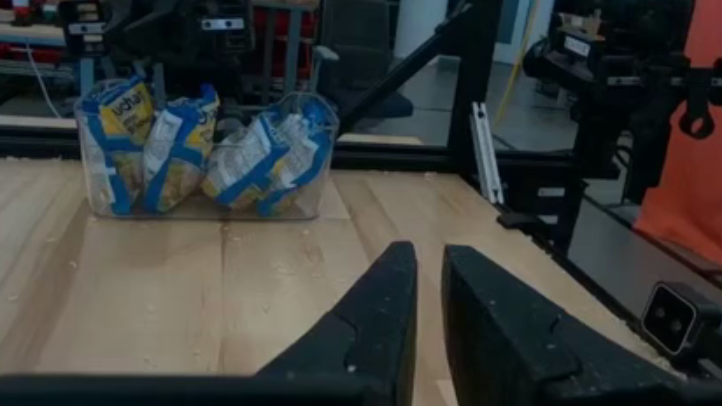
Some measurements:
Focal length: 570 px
point <584, 294> further than 400 millimeters from cam
a: No b: Yes
b: Yes
How far is point <416, 214> from me, looking through this camera?
a: 671 millimeters b: 183 millimeters c: 351 millimeters d: 1285 millimeters
a: 671 millimeters
Depth reading at point <701, 196>?
a: 5047 millimeters b: 2679 millimeters
b: 2679 millimeters
Report the point-to-point distance between point <21, 207> and point <701, 196>.
a: 1350 millimeters b: 2904 millimeters
b: 2904 millimeters
Straight-line distance, point <172, 111> to point <584, 294>?
a: 733 millimeters b: 424 millimeters c: 1269 millimeters d: 2196 millimeters
b: 424 millimeters
